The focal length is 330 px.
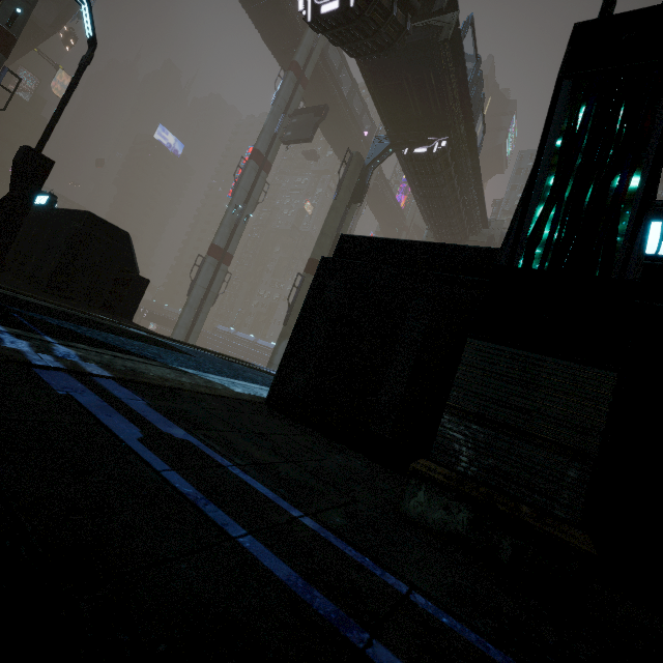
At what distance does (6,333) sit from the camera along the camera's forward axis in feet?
7.63

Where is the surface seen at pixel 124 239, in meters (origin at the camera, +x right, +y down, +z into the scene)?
(-4.97, -2.20, 7.97)

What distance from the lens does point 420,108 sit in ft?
64.6

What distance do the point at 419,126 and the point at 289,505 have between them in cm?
2468

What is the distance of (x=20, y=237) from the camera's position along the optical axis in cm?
850

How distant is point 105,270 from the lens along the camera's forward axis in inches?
306

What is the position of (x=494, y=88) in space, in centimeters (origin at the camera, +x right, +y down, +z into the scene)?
(3445, -5130, 7000)

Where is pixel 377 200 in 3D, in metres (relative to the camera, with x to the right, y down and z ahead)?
(7.39, -21.01, 53.16)

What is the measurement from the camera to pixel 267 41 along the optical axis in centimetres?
3300

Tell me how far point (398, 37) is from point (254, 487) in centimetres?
1938

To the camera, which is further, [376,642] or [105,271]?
[105,271]

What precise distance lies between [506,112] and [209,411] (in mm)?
86955

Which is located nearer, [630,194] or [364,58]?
[630,194]

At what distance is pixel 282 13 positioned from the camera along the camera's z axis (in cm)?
2980

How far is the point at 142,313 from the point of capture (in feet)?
190

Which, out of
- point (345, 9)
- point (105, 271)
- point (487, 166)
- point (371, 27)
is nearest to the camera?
point (105, 271)

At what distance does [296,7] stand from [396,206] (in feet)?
96.1

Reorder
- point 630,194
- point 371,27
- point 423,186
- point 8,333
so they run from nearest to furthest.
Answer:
point 630,194
point 8,333
point 371,27
point 423,186

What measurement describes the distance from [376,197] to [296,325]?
53.9 metres

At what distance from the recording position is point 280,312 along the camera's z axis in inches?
3098

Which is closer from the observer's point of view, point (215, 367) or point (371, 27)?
point (215, 367)

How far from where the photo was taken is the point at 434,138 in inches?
842

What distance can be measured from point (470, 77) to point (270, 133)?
54.1 ft
